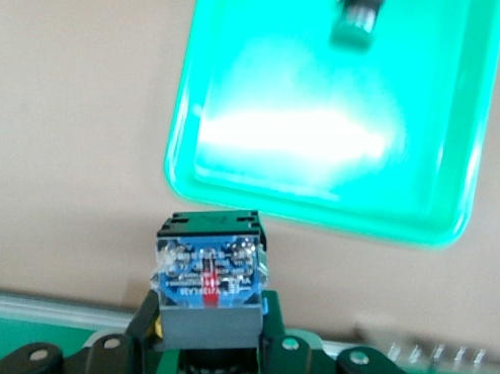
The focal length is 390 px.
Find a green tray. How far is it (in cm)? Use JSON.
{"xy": [300, 124], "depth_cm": 34.5}
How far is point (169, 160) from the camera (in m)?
0.32
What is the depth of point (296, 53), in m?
0.35
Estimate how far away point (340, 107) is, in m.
0.34
